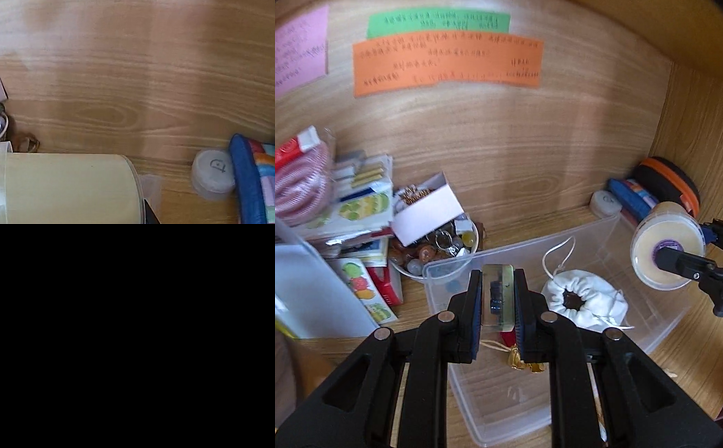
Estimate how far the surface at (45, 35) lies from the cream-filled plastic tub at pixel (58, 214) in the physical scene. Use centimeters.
23.9
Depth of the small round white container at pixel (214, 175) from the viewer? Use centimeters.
29.2
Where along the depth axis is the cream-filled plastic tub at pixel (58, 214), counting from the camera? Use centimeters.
7.7
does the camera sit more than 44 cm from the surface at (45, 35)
No.
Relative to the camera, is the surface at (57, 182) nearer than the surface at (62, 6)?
Yes.
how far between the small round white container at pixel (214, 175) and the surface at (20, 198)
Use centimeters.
25.8
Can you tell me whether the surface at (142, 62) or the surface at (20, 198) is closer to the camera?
surface at (20, 198)
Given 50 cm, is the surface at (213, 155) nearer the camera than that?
Yes.
